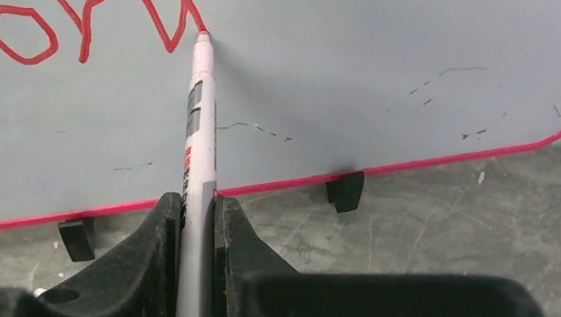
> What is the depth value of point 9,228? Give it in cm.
The camera is 26.7 centimeters from point 9,228.
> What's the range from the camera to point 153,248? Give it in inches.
Around 3.9 inches.
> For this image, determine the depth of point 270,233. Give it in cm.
It's 30.2 centimeters away.
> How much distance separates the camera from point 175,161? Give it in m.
The depth is 0.243 meters.
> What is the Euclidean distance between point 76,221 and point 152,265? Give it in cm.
It comes to 18.1 centimeters.
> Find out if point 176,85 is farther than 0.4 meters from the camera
No
